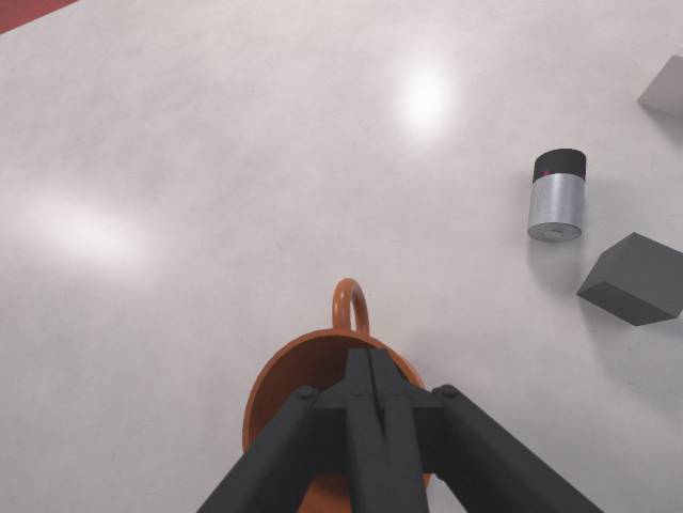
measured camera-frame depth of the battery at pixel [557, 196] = 0.218m
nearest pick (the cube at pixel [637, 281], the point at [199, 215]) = the cube at pixel [637, 281]
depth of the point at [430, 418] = 0.088m
